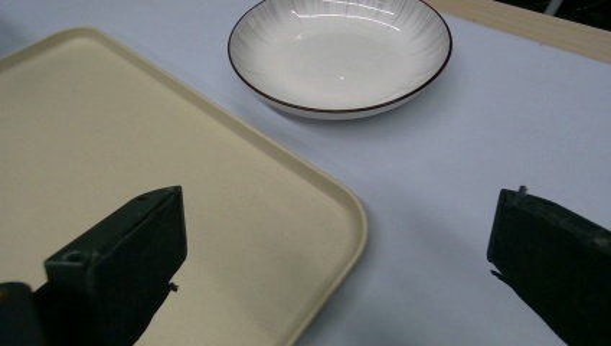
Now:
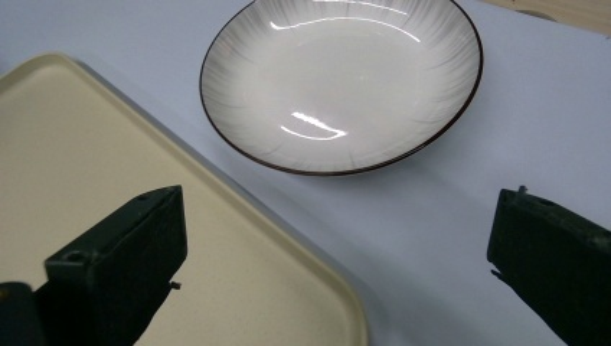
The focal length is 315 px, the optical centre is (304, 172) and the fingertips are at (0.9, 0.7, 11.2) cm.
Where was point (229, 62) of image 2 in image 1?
[249, 39]
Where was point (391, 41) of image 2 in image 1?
[379, 35]
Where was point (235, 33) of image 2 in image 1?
[255, 18]
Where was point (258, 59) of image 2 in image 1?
[271, 41]
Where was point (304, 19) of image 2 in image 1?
[311, 13]
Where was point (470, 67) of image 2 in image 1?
[442, 50]
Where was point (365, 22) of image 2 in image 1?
[360, 20]
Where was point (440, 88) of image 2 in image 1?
[419, 68]
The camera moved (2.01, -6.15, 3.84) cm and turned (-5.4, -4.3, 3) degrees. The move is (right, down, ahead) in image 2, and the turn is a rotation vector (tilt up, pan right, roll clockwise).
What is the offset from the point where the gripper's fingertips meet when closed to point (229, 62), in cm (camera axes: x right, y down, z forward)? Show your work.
In image 1: (249, 39)
Lens distortion: small
Without the rotation = (249, 39) rotated by (5.4, 4.3, -3) degrees = (263, 7)
Disparity in y = 7 - 62 = -55 px
Pixels from centre = 7 - 172 = -165 px
Depth = (focal length · move down - pixels from centre · move ahead) / disparity = (315 · (-6.15) - (-165) · 3.84) / (-55) = (-1937.25 - (-633.6)) / (-55) = -1303.65 / (-55) = 23.7 cm
Right of the camera = (x - centre x) · depth / focal length = (229 - 304) · 23.7 / 315 = -5.6 cm
Down from the camera = (y - centre y) · depth / focal length = (62 - 172) · 23.7 / 315 = -8.3 cm
From the fingertips = (right, down, depth) - fingertips = (-5.6, -8.3, 23.7) - (0.9, 0.7, 11.2) = (-6.5, -9.0, 12.5) cm
Would closing now pinch that exact spot? no
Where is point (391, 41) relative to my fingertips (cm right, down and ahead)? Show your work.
In image 1: (379, 35)
Lens distortion: small
Without the rotation = (379, 35) rotated by (5.4, 4.3, -3) degrees = (400, -10)
Disparity in y = -10 - 41 = -51 px
Pixels from centre = -10 - 172 = -182 px
Depth = (focal length · move down - pixels from centre · move ahead) / disparity = (315 · (-6.15) - (-182) · 3.84) / (-51) = (-1937.25 - (-698.88)) / (-51) = -1238.37 / (-51) = 24.3 cm
Right of the camera = (x - centre x) · depth / focal length = (391 - 304) · 24.3 / 315 = 6.7 cm
Down from the camera = (y - centre y) · depth / focal length = (41 - 172) · 24.3 / 315 = -10.1 cm
From the fingertips = (right, down, depth) - fingertips = (6.7, -10.1, 24.3) - (0.9, 0.7, 11.2) = (5.8, -10.8, 13.1) cm
Would closing now pinch that exact spot? no
